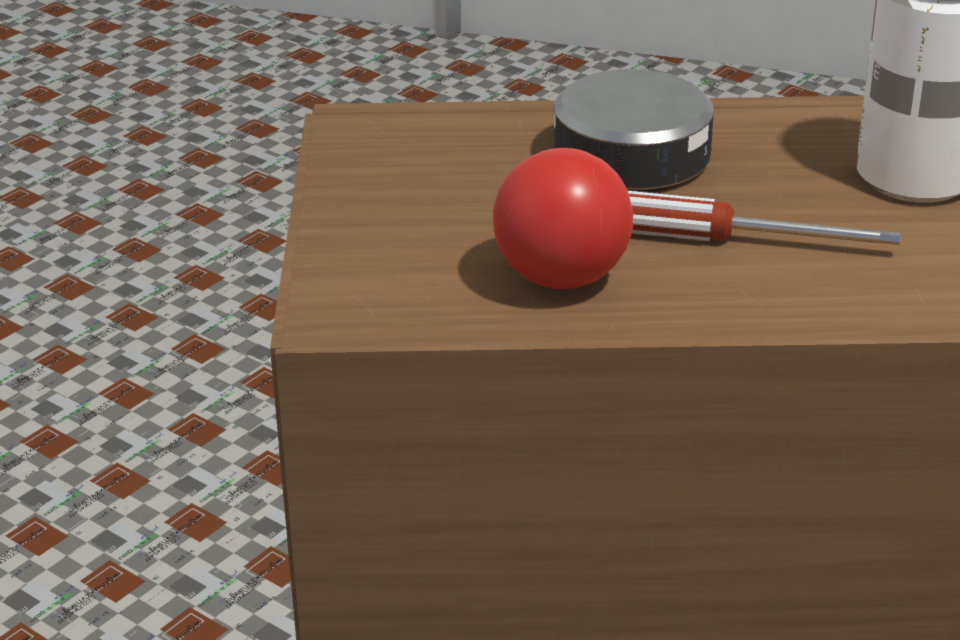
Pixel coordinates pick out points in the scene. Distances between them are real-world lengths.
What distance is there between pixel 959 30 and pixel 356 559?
392 mm

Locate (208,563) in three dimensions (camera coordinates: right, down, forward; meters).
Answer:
(-0.436, 0.391, 2.854)

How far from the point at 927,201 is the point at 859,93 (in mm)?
3442

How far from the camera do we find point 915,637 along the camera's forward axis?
91.4 cm

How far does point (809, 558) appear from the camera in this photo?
0.884 meters

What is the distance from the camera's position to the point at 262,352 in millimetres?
3359

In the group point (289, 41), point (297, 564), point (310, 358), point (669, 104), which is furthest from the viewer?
point (289, 41)

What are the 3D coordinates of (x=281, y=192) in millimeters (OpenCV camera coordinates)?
(-433, -278, 3879)

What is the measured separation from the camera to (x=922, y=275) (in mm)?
863

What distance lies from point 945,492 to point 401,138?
1.149 ft

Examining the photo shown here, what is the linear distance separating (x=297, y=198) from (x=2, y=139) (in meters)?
3.345

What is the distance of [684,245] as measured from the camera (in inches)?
35.00

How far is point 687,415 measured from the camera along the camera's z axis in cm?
83.5

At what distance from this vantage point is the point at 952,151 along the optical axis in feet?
2.957

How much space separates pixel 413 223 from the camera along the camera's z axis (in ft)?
2.986

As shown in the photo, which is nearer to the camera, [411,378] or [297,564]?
[411,378]

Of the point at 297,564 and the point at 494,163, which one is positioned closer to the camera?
the point at 297,564
